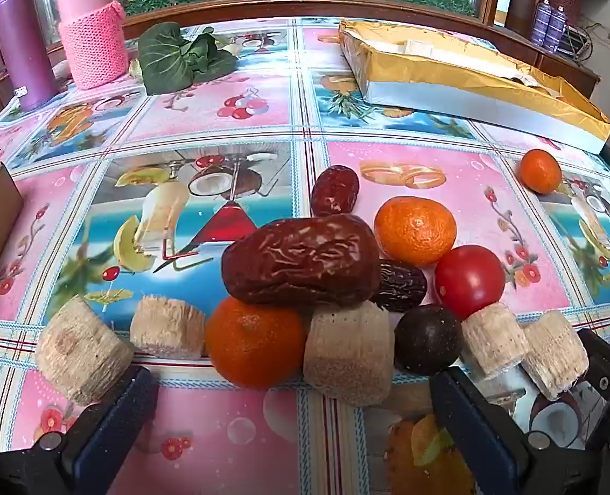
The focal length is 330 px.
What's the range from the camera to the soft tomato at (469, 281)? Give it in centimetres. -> 11.3 centimetres.
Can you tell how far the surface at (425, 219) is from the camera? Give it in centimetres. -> 12.7 centimetres.
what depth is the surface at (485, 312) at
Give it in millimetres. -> 106 millimetres.
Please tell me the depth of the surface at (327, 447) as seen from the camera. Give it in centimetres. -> 9.4 centimetres.
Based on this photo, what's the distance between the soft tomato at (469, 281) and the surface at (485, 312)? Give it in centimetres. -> 1.3 centimetres.
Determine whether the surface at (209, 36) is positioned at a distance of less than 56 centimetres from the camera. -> Yes.
